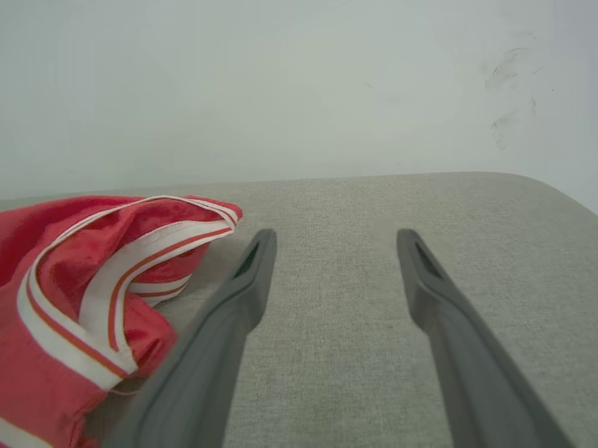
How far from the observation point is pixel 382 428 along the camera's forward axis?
0.500ft

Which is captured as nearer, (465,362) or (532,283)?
(465,362)

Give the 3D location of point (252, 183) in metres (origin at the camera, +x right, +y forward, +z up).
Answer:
(-0.063, 0.427, 0.056)

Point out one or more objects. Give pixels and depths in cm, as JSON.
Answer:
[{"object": "white wall", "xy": [309, 93], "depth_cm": 52.6}, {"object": "garment", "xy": [60, 280], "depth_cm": 17.6}]

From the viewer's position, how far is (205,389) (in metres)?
0.063

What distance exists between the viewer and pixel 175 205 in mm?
226

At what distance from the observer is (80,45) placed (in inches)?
20.06

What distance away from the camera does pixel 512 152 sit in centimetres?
55.3

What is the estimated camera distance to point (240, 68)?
51.3 cm

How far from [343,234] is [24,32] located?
0.621 meters

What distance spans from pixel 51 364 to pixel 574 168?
2.710 ft

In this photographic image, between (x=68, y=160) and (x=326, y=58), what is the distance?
0.530 m

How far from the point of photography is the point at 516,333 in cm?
18.7

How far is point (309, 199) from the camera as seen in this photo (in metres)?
0.362

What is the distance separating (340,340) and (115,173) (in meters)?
0.606

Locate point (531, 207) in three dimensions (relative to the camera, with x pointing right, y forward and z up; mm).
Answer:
(262, 313, 19)

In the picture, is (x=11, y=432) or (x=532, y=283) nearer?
(x=11, y=432)

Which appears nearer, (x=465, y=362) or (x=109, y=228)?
(x=465, y=362)
